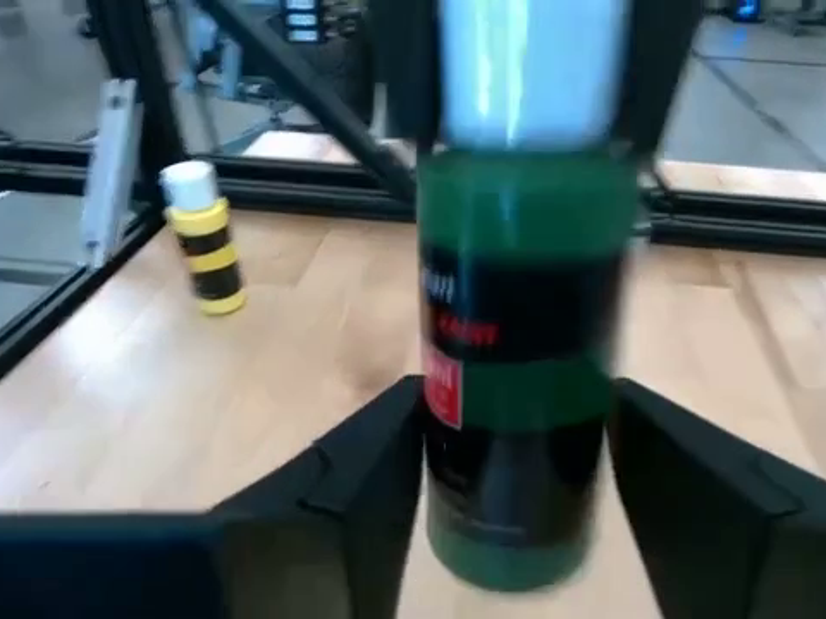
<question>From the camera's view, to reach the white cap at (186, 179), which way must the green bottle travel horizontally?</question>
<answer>Left</answer>
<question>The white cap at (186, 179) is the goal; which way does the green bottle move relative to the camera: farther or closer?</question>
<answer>Farther</answer>
